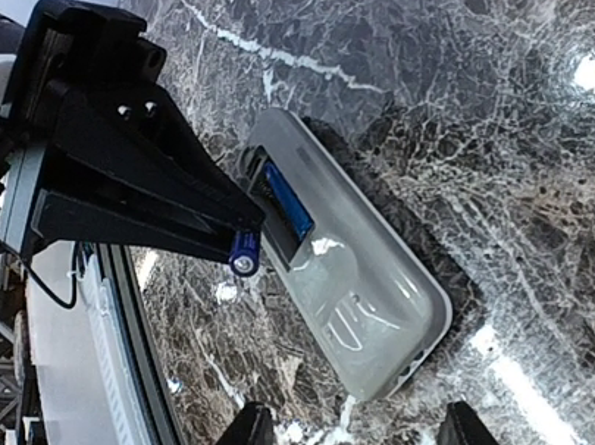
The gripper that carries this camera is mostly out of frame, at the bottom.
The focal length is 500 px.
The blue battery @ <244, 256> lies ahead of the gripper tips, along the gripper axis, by 7.5 centimeters.
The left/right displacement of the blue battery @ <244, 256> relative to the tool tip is 3.8 centimeters to the left.
